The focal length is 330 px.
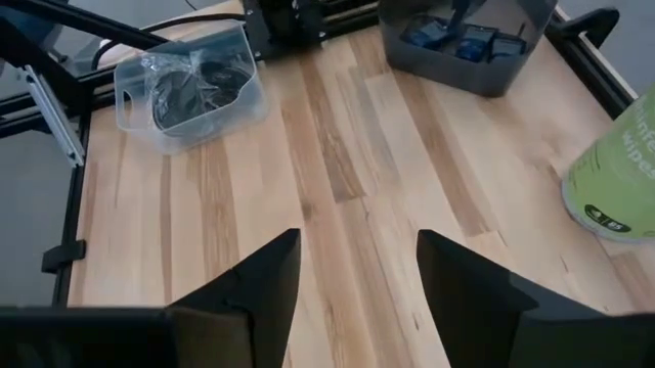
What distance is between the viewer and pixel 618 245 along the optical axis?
352mm

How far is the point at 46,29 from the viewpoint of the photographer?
47.6cm

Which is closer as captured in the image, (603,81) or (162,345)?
(162,345)

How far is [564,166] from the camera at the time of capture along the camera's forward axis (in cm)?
40.1

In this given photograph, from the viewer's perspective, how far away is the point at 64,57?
53.6cm

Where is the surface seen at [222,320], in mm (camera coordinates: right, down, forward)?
(-15, 19, 48)

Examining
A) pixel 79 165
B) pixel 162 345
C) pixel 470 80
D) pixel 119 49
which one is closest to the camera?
pixel 162 345

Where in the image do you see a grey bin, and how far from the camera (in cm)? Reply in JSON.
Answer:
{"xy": [466, 63], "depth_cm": 43.2}

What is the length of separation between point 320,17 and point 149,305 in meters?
0.49

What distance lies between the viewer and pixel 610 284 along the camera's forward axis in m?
0.34

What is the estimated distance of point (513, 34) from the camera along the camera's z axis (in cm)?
42.4

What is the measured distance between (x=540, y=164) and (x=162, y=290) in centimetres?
49.9

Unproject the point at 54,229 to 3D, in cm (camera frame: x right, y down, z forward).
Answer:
(-40.5, 6.6, 48.7)

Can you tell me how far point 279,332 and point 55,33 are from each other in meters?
0.63

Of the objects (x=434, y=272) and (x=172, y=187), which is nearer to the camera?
(x=434, y=272)

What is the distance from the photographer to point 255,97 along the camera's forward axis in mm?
465

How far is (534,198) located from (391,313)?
216 millimetres

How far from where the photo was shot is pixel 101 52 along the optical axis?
0.58 metres
